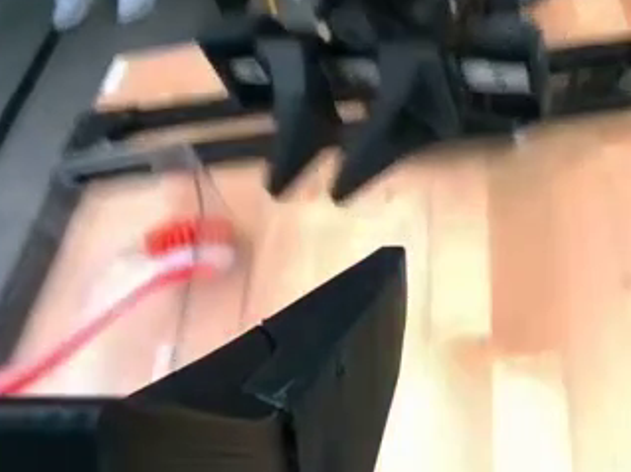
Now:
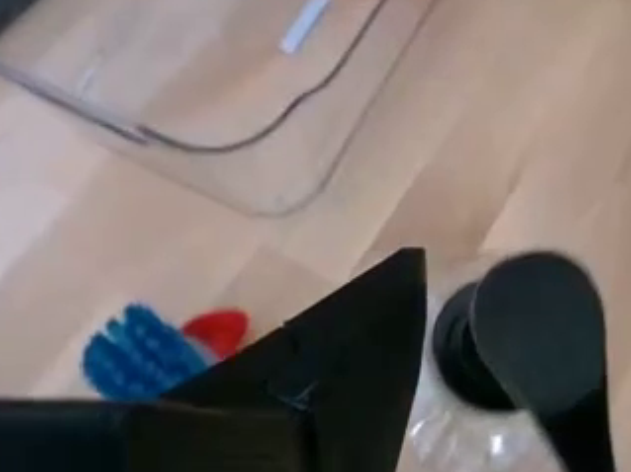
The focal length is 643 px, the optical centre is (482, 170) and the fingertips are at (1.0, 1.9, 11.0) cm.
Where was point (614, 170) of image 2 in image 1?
[419, 335]
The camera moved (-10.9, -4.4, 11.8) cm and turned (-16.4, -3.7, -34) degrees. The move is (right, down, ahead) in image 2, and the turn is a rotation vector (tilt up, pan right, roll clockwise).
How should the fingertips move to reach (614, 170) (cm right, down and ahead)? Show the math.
Same point in image 1: (419, 335)
Lens distortion: small
Without the rotation = (419, 335) rotated by (16.4, 3.7, 34) degrees = (433, 108)
Parallax in x = 433 - 614 = -181 px
Pixels from centre = 433 - 482 = -49 px
Depth = (focal length * move right - pixels from centre * move ahead) / parallax = (643 * (-10.9) - (-49) * 11.8) / (-181) = (-7008.7 - (-578.2)) / (-181) = -6430.5 / (-181) = 35.5 cm
Right of the camera = (x - centre x) * depth / focal length = (614 - 482) * 35.5 / 643 = 7.3 cm
Down from the camera = (y - centre y) * depth / focal length = (170 - 170) * 35.5 / 643 = 0.0 cm
From the fingertips = (right, down, depth) - fingertips = (7.3, 0.0, 35.5) - (1.0, 1.9, 11.0) = (6.3, -1.9, 24.5) cm
Between the fingers? no
